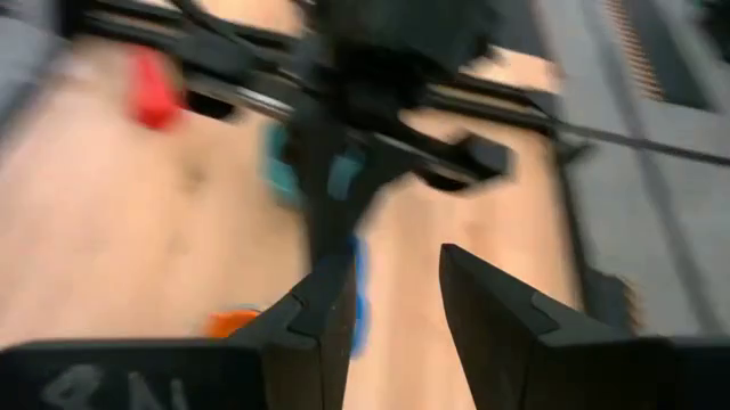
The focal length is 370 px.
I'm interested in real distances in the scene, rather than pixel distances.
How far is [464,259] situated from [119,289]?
1.301 feet

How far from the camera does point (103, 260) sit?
38.0cm

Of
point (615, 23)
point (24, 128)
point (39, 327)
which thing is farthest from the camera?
point (615, 23)

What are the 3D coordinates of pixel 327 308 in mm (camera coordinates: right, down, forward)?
(-7, 20, 68)

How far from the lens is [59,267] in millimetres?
369

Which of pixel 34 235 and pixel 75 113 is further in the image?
pixel 75 113

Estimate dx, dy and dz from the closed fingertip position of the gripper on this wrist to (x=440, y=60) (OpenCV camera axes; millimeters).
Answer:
(20, -74, 35)

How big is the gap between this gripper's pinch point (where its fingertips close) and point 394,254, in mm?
340

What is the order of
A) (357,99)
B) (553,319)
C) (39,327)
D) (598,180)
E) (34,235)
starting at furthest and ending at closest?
1. (598,180)
2. (34,235)
3. (39,327)
4. (357,99)
5. (553,319)

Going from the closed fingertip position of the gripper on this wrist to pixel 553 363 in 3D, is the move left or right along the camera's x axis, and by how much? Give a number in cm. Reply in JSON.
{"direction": "right", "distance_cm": 1.8}

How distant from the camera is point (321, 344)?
0.062 m

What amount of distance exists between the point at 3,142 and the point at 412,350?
1.723 feet

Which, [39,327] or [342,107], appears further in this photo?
[39,327]

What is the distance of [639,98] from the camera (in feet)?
7.154

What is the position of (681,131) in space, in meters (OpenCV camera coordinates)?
(1.844, -0.406, 2.097)

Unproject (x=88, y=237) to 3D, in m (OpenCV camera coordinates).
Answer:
(-0.295, 0.039, 0.389)

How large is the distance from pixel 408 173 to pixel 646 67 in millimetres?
2962

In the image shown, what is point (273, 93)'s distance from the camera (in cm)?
17.5

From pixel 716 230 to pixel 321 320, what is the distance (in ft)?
7.954

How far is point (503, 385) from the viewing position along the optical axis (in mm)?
69

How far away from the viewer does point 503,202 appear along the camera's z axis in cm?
51.4

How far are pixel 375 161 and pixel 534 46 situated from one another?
251.1 centimetres

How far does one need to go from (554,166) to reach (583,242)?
13.2cm

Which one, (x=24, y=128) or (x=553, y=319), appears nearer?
(x=553, y=319)

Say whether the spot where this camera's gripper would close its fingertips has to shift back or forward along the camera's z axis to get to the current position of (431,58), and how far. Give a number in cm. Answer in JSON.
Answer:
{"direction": "forward", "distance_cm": 3.5}

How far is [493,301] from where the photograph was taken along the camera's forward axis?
0.072 metres

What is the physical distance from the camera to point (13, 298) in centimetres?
34.8
